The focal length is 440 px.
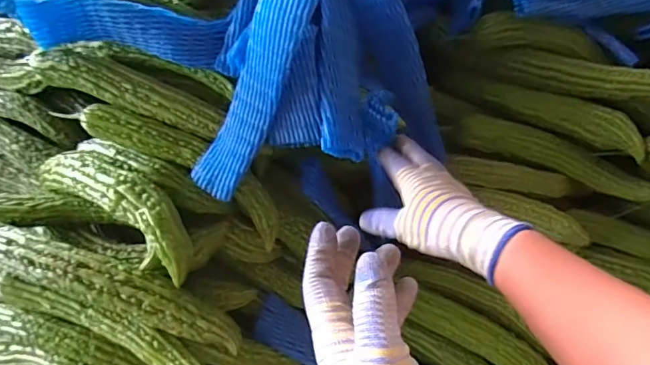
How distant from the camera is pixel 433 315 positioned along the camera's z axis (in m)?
0.564

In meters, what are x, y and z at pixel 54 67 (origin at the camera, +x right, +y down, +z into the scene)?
(-0.295, -0.125, 0.475)

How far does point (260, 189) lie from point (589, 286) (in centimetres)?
32.0

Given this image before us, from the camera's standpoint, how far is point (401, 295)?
31.6cm

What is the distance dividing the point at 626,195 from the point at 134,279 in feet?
1.908

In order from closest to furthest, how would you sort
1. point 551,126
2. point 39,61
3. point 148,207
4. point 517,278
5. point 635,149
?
point 517,278 < point 148,207 < point 39,61 < point 635,149 < point 551,126

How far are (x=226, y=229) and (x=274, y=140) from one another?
132mm

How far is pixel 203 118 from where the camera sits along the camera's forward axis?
19.25 inches

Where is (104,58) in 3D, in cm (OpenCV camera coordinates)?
(-24.9, -14.0, 49.6)

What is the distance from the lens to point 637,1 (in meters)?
0.567

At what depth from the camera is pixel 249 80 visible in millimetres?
448

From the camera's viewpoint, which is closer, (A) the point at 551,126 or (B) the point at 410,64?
(B) the point at 410,64

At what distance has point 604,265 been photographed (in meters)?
0.588

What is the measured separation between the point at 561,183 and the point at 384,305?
17.76 inches

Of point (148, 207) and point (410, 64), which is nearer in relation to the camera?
point (148, 207)

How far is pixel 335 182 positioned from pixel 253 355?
25.8 centimetres

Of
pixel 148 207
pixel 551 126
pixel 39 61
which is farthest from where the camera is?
pixel 551 126

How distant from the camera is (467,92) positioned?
2.034ft

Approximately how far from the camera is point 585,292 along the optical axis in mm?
282

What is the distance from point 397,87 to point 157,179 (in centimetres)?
29.6

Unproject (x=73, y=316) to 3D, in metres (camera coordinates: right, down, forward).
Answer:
(-0.268, 0.144, 0.460)

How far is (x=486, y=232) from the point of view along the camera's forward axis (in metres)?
0.342

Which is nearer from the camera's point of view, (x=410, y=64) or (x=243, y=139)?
(x=243, y=139)
